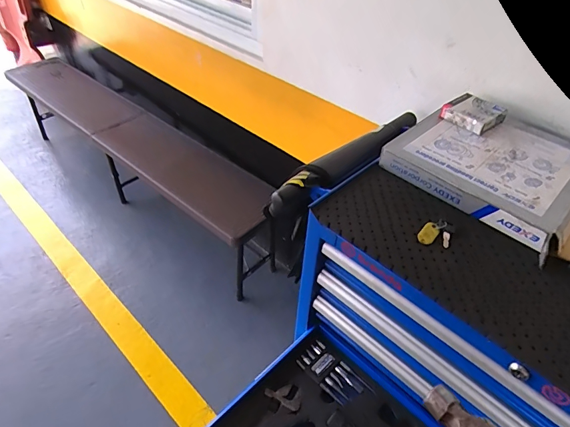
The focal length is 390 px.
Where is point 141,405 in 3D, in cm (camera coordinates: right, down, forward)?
(-47.6, 64.0, 128.8)

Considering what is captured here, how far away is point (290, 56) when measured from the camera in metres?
1.256

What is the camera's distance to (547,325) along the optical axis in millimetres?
463

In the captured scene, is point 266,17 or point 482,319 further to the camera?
point 266,17

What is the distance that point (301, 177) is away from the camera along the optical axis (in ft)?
2.239

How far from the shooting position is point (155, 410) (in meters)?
1.278

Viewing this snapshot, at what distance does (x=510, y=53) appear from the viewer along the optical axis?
737 millimetres

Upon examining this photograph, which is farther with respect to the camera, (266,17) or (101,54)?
(101,54)

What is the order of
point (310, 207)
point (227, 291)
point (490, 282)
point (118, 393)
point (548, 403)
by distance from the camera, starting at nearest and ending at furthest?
point (548, 403) → point (490, 282) → point (310, 207) → point (118, 393) → point (227, 291)

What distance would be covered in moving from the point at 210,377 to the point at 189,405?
131 mm

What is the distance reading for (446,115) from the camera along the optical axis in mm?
718

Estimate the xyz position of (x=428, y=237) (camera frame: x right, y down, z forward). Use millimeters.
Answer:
(206, 34, 555)

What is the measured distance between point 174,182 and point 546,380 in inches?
59.71

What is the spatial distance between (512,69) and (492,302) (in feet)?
1.624

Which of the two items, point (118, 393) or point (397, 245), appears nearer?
point (397, 245)

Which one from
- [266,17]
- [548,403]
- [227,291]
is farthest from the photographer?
[227,291]

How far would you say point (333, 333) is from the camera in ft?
2.536

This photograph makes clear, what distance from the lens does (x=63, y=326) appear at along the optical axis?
148.0cm

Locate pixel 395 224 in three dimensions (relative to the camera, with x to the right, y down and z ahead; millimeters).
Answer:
(163, 16, 571)

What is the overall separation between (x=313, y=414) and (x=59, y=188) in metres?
1.884

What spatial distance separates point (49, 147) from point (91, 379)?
1503 mm

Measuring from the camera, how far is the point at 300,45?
122.9cm

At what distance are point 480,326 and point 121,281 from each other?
149.5 cm
